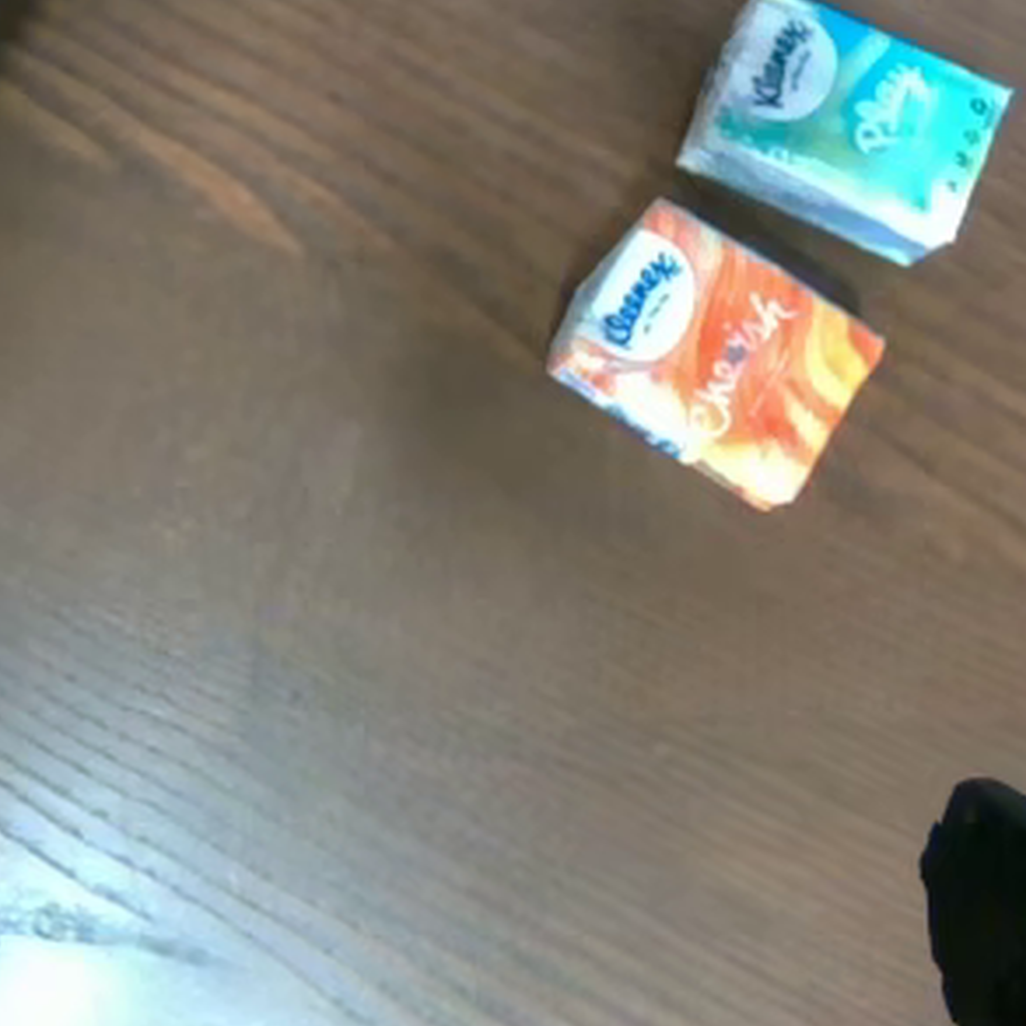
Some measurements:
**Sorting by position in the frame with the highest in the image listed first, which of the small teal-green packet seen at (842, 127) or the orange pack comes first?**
The small teal-green packet.

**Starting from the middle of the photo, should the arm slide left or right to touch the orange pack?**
Right.

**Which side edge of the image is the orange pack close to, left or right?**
Right.

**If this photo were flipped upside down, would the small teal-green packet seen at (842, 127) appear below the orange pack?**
Yes.

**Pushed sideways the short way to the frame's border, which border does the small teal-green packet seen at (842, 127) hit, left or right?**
Right.

